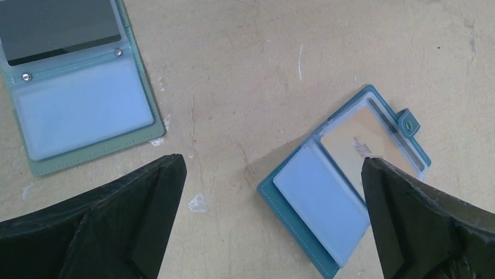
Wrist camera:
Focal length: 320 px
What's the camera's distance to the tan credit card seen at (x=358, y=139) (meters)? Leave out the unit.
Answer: 0.294
